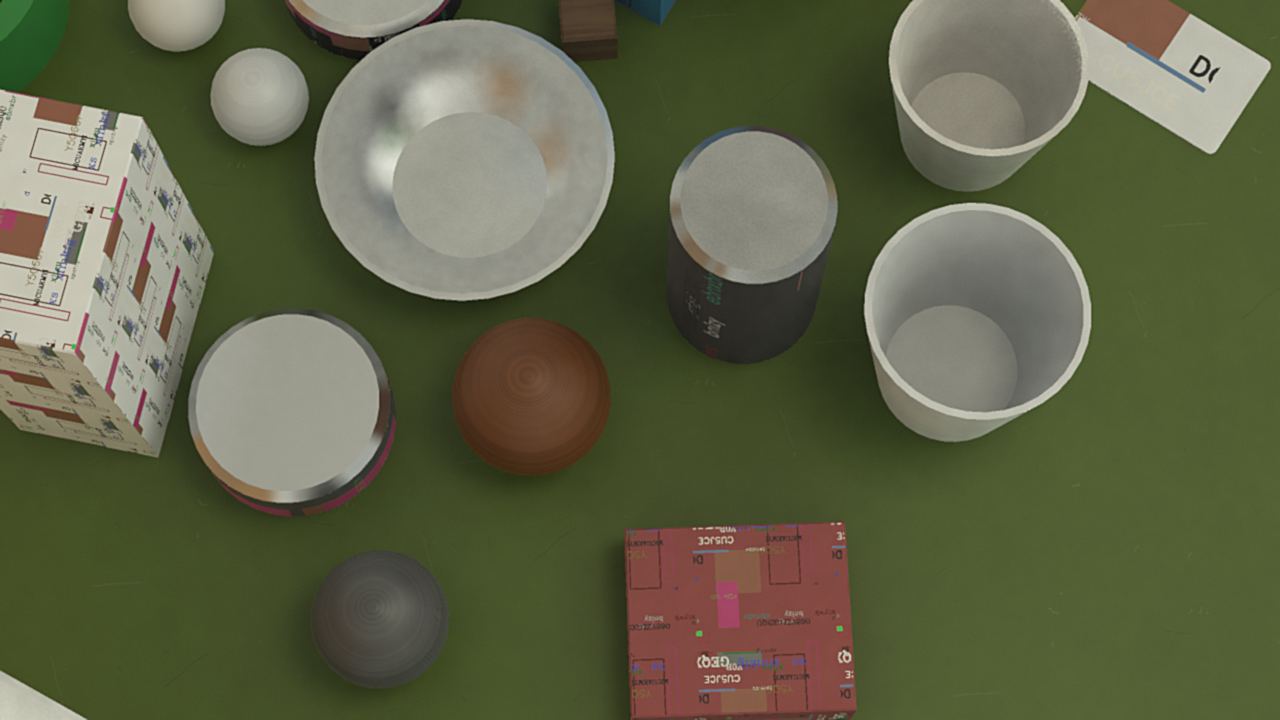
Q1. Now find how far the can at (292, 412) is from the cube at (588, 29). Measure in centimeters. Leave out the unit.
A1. 21.7

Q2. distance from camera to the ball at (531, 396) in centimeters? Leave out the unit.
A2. 97.7

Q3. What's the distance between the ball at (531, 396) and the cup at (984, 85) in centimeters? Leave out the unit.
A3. 26.4

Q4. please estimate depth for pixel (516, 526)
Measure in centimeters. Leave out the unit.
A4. 102.9

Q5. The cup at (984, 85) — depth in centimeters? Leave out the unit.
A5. 108.2

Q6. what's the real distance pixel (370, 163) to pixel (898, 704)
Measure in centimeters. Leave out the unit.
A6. 32.9

